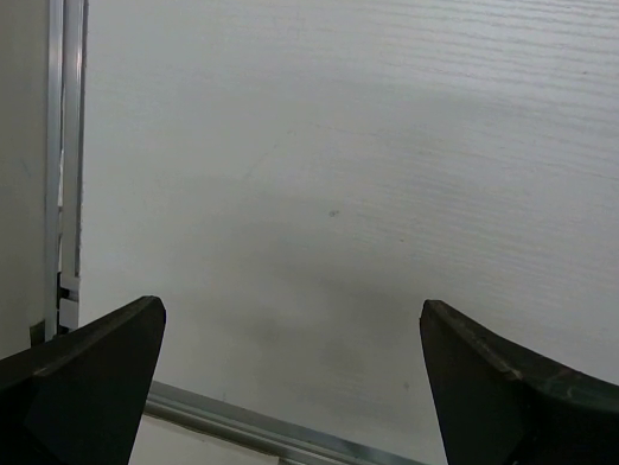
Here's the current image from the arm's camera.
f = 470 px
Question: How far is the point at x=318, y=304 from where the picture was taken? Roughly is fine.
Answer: 26 centimeters

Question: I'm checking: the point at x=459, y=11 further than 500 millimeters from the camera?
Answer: No

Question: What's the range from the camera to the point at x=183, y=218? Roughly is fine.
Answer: 27 centimeters

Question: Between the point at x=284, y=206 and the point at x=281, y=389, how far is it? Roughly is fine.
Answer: 11 centimeters

